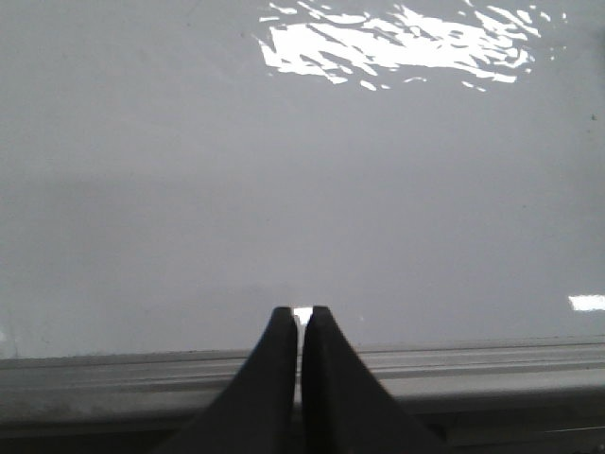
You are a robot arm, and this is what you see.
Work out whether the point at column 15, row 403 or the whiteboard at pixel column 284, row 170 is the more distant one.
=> whiteboard at pixel column 284, row 170
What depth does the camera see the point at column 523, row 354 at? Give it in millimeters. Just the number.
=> 162
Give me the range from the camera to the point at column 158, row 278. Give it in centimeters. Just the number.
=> 16
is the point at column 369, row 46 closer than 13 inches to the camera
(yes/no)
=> yes
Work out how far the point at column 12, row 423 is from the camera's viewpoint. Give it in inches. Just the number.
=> 5
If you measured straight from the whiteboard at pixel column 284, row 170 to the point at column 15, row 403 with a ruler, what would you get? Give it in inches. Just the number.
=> 4
